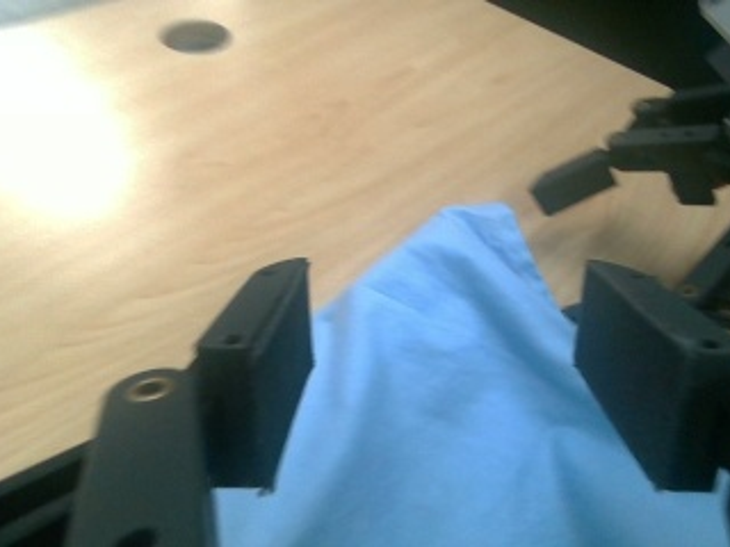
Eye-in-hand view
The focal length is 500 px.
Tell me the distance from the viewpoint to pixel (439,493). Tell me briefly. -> Looking through the camera, pixel (439,493) is about 17.3 centimeters away.
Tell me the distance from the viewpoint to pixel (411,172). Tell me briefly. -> Looking through the camera, pixel (411,172) is about 30.1 centimeters away.
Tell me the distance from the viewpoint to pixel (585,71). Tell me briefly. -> Looking through the camera, pixel (585,71) is about 39.3 centimeters away.
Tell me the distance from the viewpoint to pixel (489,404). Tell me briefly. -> Looking through the camera, pixel (489,404) is about 18.9 centimeters away.
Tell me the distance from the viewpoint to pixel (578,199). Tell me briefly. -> Looking through the camera, pixel (578,199) is about 25.4 centimeters away.
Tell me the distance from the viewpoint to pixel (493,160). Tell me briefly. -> Looking through the camera, pixel (493,160) is about 31.4 centimeters away.
